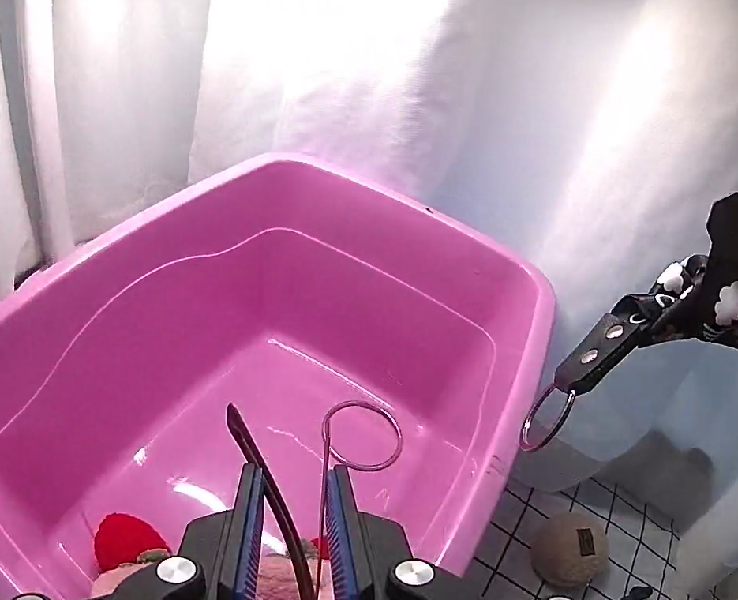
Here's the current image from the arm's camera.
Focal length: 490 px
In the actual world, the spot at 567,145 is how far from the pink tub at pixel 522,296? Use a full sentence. In the real scene, the spot at 567,145 and the pink tub at pixel 522,296 are separated by 12.7 cm, point to point.
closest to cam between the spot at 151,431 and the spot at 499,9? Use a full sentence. Comparing how far the spot at 151,431 and the spot at 499,9 are from the camera, the nearer is the spot at 499,9.
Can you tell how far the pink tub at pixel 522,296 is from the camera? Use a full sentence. The pink tub at pixel 522,296 appears at a camera distance of 33.4 cm.
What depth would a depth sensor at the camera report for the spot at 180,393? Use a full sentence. The camera sees the spot at 180,393 at a depth of 38.4 cm.
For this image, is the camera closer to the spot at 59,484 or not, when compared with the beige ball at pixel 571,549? Yes.
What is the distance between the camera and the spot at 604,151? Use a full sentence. The photo places the spot at 604,151 at a depth of 29.8 cm.
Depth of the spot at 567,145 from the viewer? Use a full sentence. The distance from the camera to the spot at 567,145 comes out to 34.5 cm.
